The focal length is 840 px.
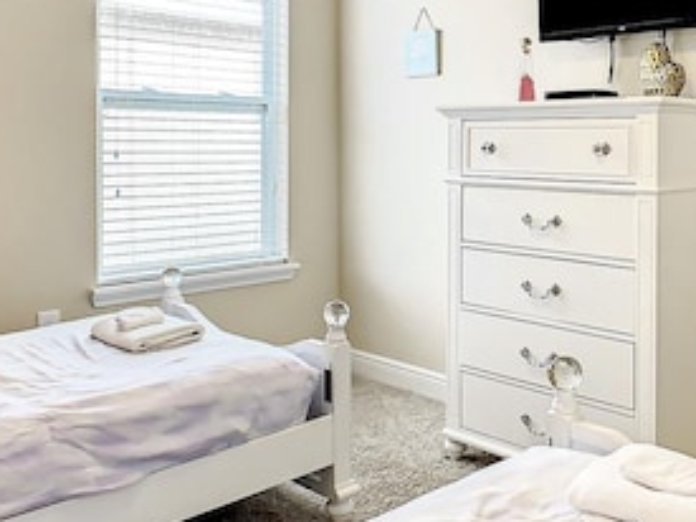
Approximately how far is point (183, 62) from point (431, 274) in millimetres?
1471

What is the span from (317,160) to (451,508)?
2.95 meters

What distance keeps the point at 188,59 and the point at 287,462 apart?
1.96 m

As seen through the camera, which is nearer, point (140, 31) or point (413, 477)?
point (413, 477)

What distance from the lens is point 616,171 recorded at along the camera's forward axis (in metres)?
2.50

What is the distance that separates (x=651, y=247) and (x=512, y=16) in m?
1.38

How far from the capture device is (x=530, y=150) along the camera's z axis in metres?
2.75

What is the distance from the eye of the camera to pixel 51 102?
11.1 feet

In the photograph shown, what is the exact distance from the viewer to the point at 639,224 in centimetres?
245

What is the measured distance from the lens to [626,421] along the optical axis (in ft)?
8.34

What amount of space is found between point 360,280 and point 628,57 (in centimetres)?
183

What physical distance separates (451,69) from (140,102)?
4.42 ft

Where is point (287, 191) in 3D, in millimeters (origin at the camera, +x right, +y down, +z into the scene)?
(-283, -347, 4109)

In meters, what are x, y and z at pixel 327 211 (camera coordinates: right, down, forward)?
(-0.09, -0.26, 4.30)

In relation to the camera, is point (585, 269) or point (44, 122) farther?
point (44, 122)

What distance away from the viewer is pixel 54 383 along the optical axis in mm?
2419

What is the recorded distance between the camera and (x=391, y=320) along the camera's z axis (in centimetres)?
415

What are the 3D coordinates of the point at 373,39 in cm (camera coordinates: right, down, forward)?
(13, -109, 402)

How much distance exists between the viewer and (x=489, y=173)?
2.91 metres

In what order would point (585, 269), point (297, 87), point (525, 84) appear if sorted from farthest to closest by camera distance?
point (297, 87) → point (525, 84) → point (585, 269)

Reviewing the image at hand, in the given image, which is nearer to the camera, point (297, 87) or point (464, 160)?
point (464, 160)

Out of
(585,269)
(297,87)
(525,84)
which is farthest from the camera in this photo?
(297,87)

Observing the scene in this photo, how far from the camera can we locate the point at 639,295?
8.14 feet
